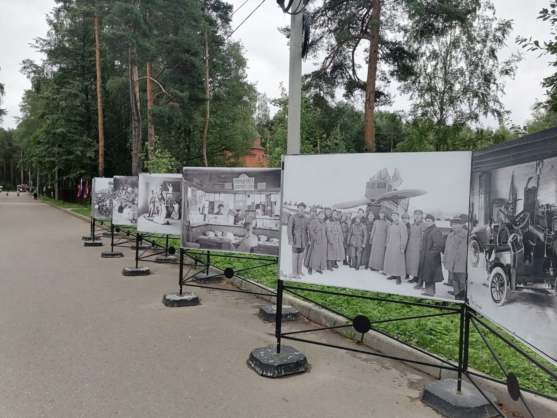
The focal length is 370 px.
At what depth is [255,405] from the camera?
3.15 metres

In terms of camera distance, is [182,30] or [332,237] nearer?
[332,237]

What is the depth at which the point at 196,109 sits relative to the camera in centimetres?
2230

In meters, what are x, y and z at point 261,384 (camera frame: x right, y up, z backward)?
(-0.17, -1.67, -3.54)

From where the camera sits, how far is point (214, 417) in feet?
9.70

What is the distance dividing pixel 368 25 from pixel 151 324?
551 inches

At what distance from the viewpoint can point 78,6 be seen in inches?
877

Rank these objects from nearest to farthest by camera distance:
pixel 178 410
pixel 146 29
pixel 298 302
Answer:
pixel 178 410 → pixel 298 302 → pixel 146 29

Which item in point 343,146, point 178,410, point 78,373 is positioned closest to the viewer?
point 178,410

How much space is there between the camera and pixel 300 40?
20.0ft

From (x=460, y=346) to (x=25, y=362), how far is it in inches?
167

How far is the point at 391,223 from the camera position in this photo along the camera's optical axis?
3.27 metres

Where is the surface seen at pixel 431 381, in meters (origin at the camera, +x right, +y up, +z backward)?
(1.51, -1.70, -3.67)

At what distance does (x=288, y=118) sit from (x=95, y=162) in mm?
31232

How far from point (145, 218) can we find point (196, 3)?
15.3 metres

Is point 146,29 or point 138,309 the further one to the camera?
point 146,29

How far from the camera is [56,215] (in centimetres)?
2570

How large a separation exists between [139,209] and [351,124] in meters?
16.8

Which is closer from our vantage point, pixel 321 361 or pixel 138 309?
pixel 321 361

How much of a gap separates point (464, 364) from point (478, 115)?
20317mm

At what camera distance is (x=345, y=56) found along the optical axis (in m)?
16.8

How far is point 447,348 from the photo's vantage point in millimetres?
4059

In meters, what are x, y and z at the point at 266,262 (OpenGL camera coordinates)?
(-0.27, -1.26, -8.77)
